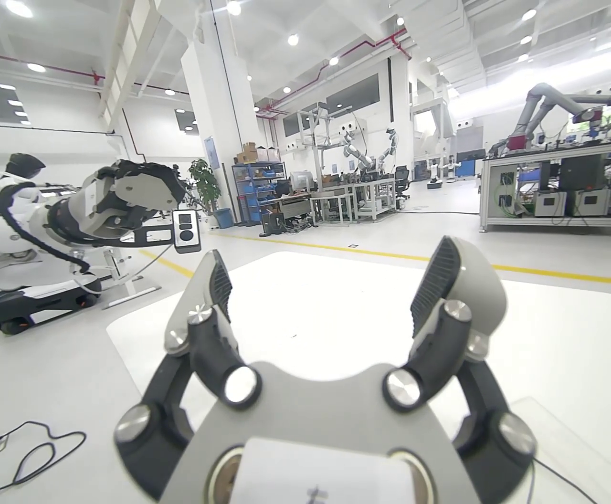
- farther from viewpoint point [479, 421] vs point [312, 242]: point [312, 242]
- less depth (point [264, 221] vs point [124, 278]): point [124, 278]
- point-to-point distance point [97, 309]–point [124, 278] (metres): 0.37
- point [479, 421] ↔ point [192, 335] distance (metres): 0.09
